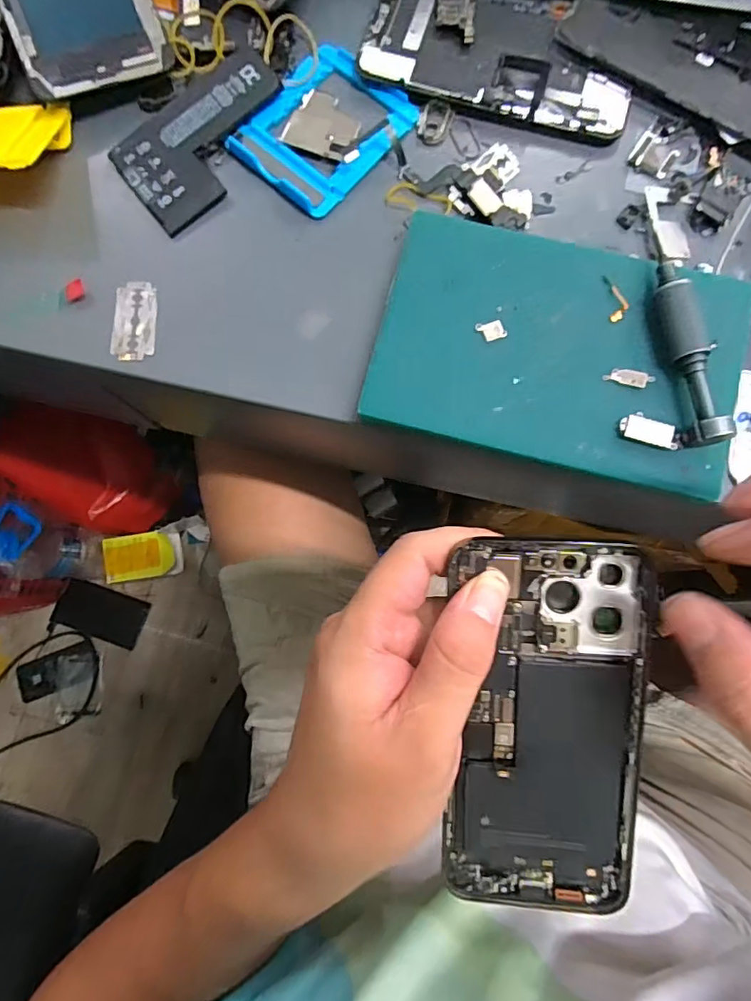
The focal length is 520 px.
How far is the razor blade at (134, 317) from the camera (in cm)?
26.6
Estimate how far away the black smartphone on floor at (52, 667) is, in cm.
95.2
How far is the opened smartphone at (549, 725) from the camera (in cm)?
21.3
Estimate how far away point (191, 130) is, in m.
0.270
